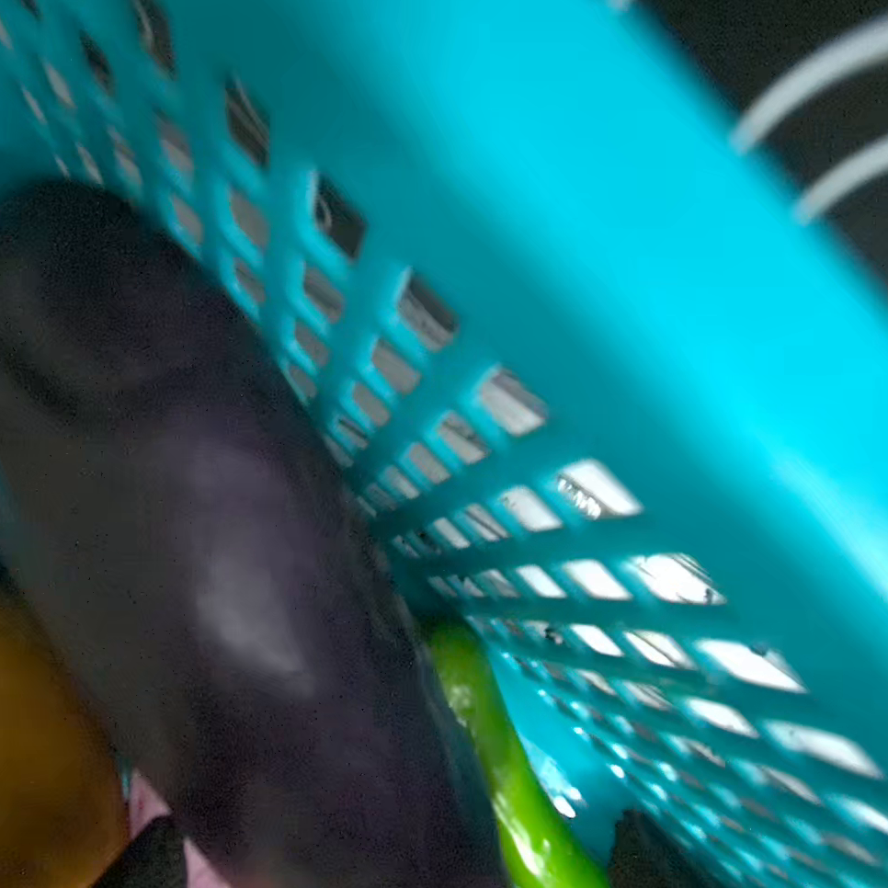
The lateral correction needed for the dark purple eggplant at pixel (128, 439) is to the left.
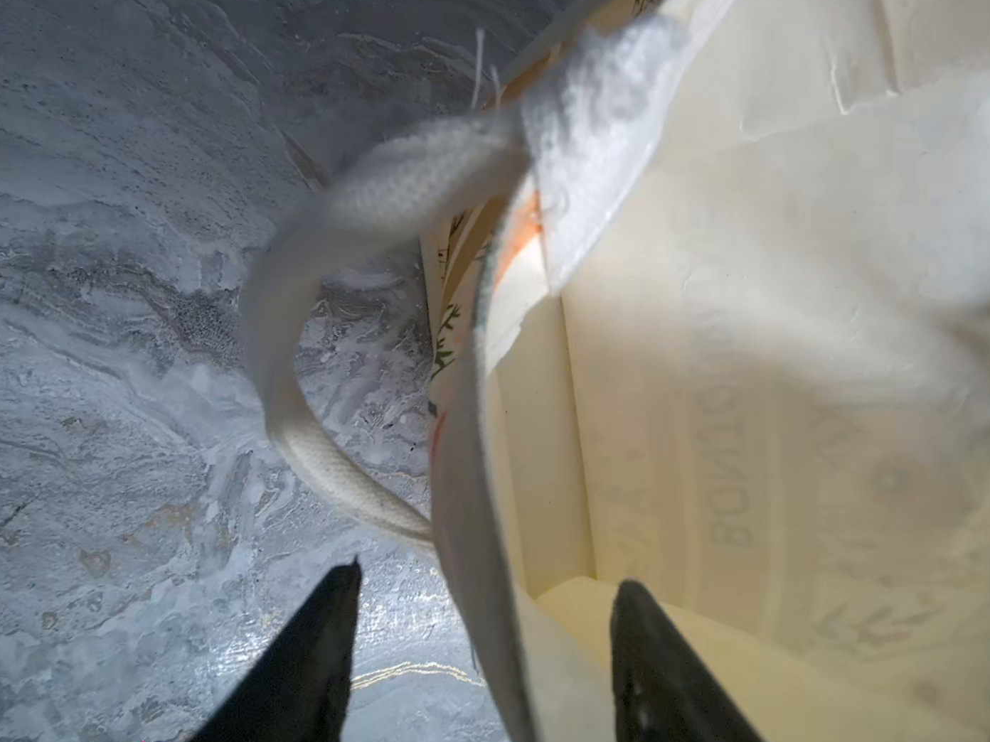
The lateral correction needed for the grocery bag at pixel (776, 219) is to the right.
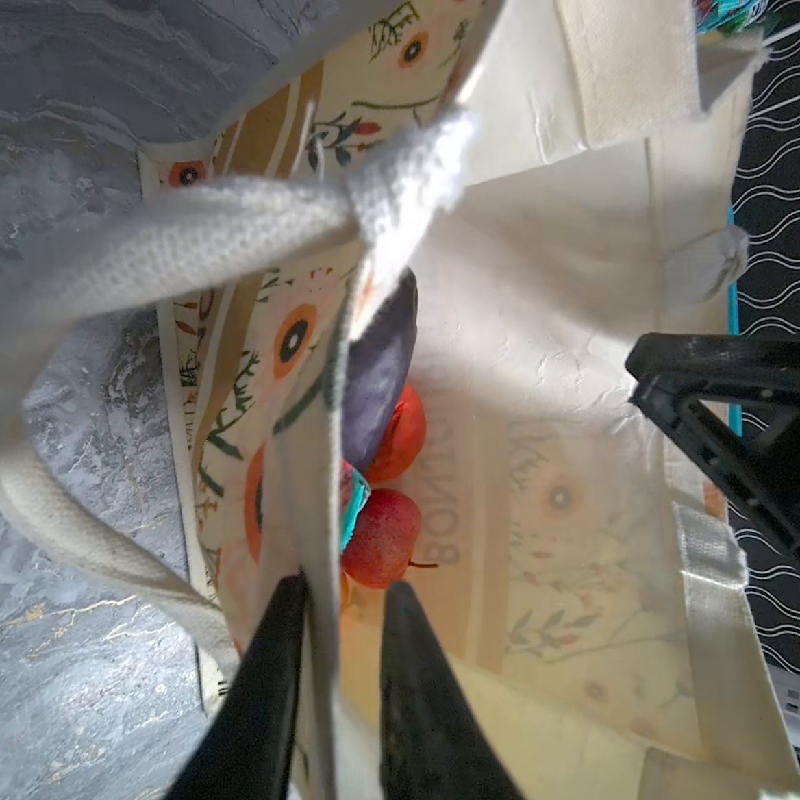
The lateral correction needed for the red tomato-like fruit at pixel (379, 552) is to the right.
